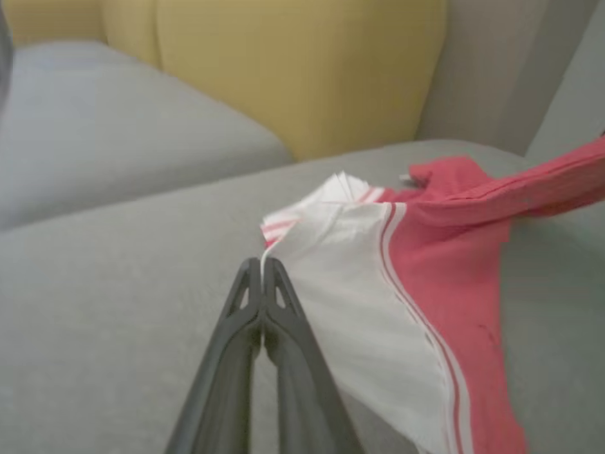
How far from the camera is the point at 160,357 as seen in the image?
185 millimetres

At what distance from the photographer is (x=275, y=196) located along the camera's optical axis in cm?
36.7

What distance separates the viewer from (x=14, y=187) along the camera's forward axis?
415 millimetres

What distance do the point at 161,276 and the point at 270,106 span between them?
1.998ft

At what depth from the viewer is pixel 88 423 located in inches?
5.88

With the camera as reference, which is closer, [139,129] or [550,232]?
[550,232]

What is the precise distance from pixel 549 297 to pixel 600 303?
49mm

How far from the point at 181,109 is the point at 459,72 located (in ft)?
2.011

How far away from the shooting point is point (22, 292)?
0.214 m

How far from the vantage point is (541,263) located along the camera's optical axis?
0.314m

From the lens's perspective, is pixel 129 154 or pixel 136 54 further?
pixel 136 54

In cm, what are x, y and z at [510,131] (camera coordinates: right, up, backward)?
(45.6, 21.1, -75.2)

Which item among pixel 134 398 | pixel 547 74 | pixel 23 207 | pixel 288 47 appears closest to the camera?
pixel 134 398

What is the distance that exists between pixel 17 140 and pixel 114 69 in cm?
68.7

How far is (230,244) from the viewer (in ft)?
0.927

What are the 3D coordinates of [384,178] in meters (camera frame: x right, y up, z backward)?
(0.107, 0.064, -0.436)

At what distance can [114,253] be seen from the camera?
0.261m

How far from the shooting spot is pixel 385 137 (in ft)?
2.422

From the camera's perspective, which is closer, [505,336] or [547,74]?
[505,336]

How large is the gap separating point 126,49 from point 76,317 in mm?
2066

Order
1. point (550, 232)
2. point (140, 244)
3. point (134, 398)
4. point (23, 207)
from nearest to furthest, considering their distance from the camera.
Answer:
point (134, 398) → point (140, 244) → point (550, 232) → point (23, 207)

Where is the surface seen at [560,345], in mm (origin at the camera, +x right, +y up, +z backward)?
(187, -86, -242)

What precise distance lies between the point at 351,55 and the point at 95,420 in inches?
24.81
